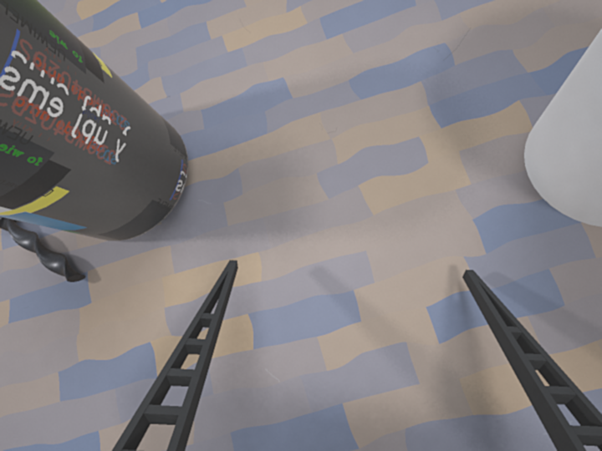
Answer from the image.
the can near column 79, row 136 depth (from camera)	99 millimeters
the spot at pixel column 105, row 138 z distance from camera	108 millimeters
shallower of the spot at pixel column 228, row 115 and the spot at pixel column 94, row 3	the spot at pixel column 228, row 115
d(the spot at pixel column 228, row 115, the can near column 79, row 136)	83 millimeters
spatial distance the spot at pixel column 246, row 48 to the spot at pixel column 37, row 313	187 millimeters
true distance the spot at pixel column 448, row 407 to the spot at pixel column 105, row 138	165 millimeters
estimated 3D distance, the spot at pixel column 204, row 38 to the spot at pixel column 94, row 3	97 millimeters
camera depth of the spot at pixel column 37, row 313	160 millimeters
